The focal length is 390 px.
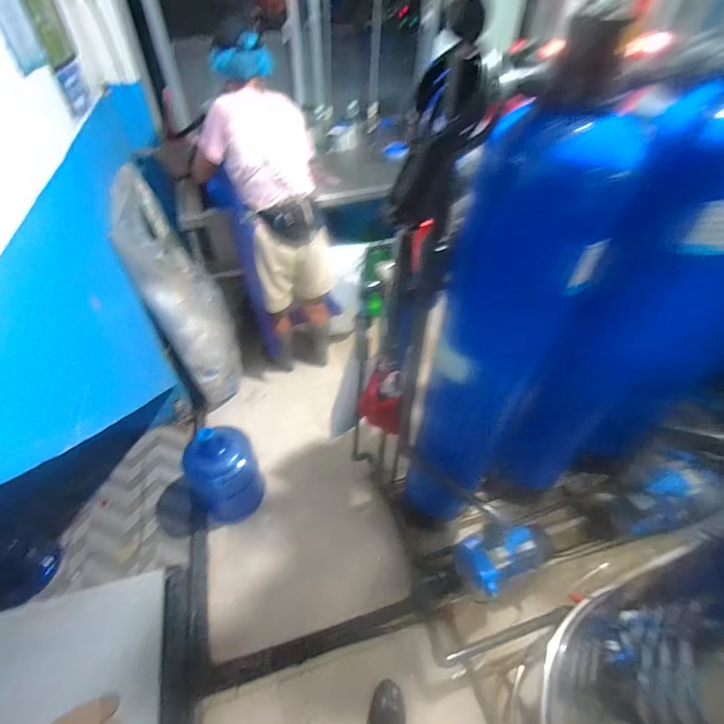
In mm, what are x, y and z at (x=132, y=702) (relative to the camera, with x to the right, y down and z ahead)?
(-660, 977, 1068)

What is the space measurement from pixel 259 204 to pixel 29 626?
5.122 ft

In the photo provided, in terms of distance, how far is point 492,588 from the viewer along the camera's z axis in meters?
1.11

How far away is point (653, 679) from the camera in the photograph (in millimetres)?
587

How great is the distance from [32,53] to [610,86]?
1.29m

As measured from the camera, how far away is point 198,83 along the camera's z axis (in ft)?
5.44

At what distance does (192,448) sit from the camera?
1.37 metres

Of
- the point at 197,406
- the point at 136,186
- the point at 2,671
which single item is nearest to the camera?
the point at 2,671

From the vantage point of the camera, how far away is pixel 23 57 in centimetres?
91.8

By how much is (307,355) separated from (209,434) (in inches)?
30.94

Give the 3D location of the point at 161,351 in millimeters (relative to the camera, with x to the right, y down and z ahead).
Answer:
(-803, -41, 1522)

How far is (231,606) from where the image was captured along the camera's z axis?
1348 mm

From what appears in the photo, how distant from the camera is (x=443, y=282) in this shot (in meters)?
0.88

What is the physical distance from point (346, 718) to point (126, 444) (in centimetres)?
135.0

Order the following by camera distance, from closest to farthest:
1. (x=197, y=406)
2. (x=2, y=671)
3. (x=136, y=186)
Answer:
1. (x=2, y=671)
2. (x=136, y=186)
3. (x=197, y=406)

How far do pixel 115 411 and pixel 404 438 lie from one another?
0.83m

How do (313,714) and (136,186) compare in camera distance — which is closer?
(313,714)

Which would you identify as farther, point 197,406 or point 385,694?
point 197,406

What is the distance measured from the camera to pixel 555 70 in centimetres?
58.0

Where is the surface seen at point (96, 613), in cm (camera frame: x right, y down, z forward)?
(-85.4, 80.8, 119.7)

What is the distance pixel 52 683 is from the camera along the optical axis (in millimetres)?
1082

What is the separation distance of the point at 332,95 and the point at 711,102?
1676 millimetres

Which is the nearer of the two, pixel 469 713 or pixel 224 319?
pixel 469 713
